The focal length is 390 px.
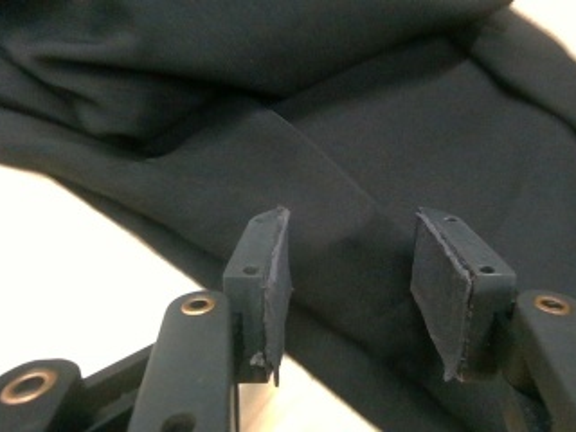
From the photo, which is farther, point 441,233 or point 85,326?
point 85,326

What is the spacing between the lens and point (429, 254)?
0.091 metres

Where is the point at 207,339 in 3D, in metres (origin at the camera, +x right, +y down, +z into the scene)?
(-0.013, 0.020, 0.063)

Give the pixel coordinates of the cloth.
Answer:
[384, 116]

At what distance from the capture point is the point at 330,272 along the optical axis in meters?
0.121

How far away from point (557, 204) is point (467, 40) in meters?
0.100

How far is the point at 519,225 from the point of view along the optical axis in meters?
0.165

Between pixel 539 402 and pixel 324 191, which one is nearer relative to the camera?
pixel 539 402

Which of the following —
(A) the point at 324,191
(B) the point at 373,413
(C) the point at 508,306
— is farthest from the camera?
(A) the point at 324,191

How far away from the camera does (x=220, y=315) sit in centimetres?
6.8

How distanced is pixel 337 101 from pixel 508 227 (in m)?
0.094

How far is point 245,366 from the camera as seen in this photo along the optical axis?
76 millimetres

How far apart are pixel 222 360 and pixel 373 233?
81 mm

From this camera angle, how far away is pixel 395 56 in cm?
19.3

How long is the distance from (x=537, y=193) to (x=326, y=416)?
0.478 ft

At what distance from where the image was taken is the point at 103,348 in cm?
10.7

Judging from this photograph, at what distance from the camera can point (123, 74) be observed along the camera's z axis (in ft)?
0.493

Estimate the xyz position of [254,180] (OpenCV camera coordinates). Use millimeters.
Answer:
(-12, -13, 147)
